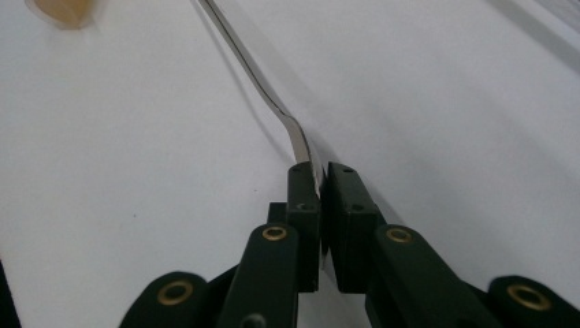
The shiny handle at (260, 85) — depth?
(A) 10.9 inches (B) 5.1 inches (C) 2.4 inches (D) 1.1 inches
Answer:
B
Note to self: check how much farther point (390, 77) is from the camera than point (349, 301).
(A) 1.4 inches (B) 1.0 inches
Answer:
A
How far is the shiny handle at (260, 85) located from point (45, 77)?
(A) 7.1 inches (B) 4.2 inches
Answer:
B
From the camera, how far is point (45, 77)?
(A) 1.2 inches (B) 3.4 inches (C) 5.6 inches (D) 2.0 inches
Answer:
C
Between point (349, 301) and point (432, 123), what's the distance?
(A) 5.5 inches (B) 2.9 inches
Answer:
B
